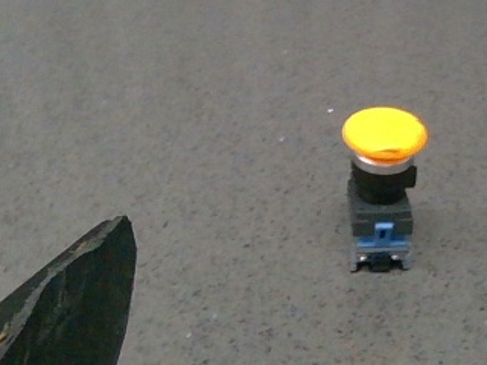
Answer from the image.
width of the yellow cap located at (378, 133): 0.037 m
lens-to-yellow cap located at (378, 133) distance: 0.273 m
